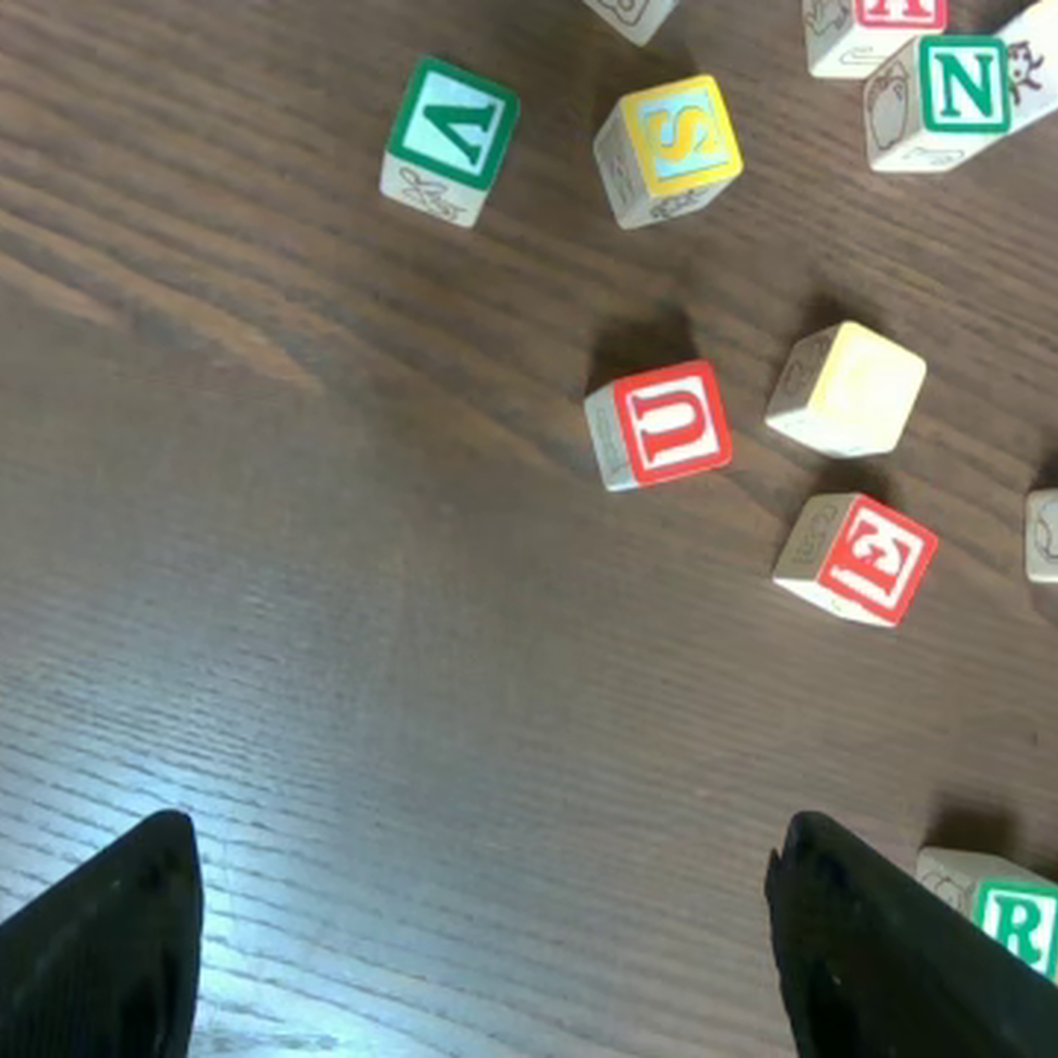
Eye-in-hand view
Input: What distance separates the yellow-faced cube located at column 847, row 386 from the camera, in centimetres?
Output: 27.5cm
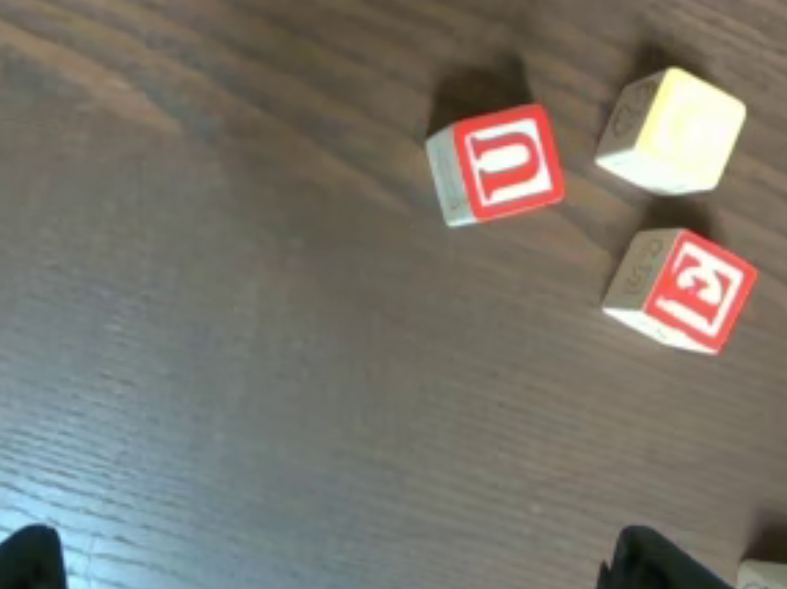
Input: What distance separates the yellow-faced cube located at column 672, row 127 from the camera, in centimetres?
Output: 27.5cm
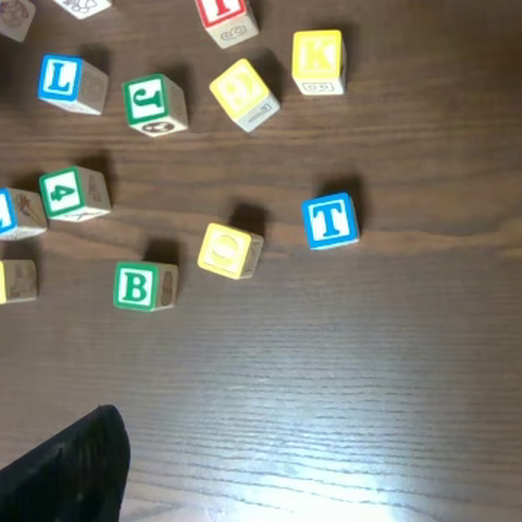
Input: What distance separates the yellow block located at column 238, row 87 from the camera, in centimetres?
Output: 29.9cm
